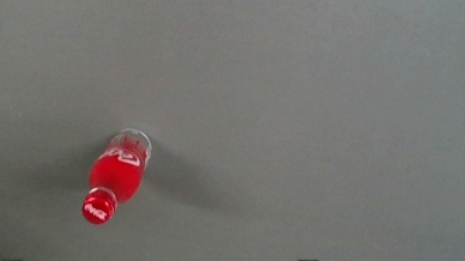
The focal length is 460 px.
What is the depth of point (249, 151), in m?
0.59
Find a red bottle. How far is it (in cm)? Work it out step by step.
Pixel: (115, 176)
Opposite edges: (93, 165), (137, 187)
Apparent size = sqrt((137 - 93)^2 + (187 - 165)^2) = 49 px
Physical size: about 5.0 cm
Distance from the camera = focal length * physical size / apparent size = 460 * 5.0 / 49 = 46.9 cm
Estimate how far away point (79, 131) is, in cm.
58.7
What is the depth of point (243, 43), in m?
0.56
